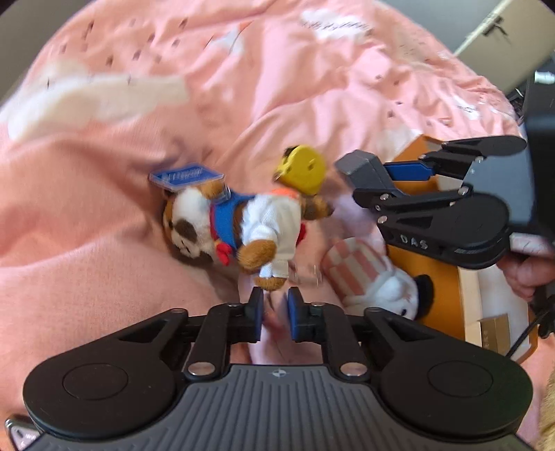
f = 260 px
Q: Find the depth of the orange box near <430, 274>. (in cm)
If it isn't there, say skip.
A: 22.5 centimeters
